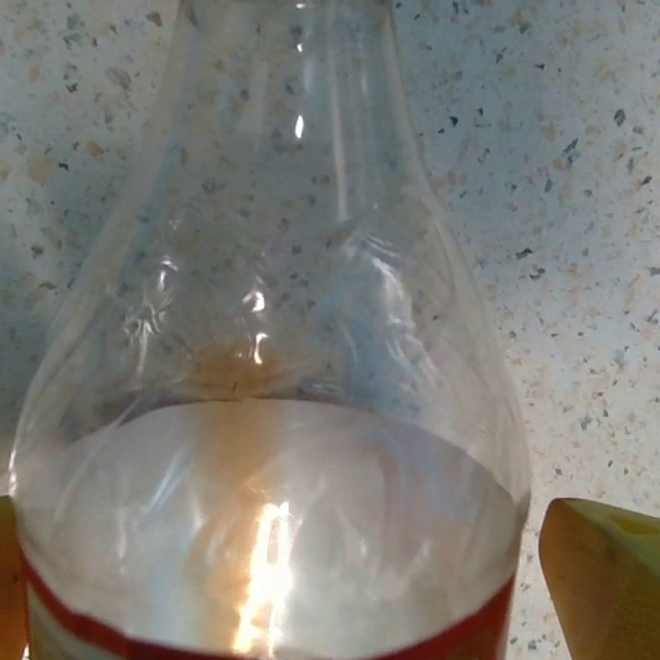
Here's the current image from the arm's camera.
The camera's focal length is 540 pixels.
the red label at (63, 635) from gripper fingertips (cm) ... 4.3
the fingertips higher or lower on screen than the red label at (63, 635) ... higher
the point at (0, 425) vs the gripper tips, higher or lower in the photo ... higher
